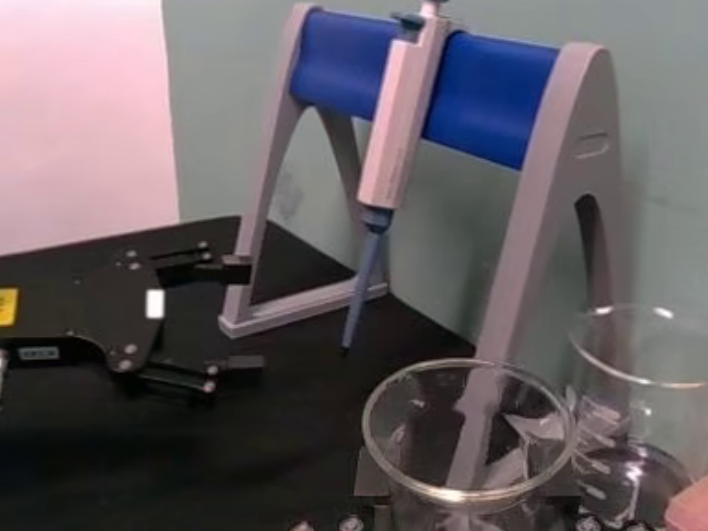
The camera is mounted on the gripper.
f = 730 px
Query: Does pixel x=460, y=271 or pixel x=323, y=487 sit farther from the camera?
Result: Pixel x=460, y=271.
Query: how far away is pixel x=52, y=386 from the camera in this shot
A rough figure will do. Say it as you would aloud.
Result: Fifty-six centimetres.
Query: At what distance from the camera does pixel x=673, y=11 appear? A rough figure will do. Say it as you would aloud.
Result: Forty centimetres.
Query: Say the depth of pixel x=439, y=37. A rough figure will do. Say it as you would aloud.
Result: Forty-two centimetres.
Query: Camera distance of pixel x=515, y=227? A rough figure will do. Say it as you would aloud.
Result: Thirty-eight centimetres.
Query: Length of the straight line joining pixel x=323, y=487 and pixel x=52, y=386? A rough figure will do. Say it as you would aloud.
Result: Twenty-three centimetres.
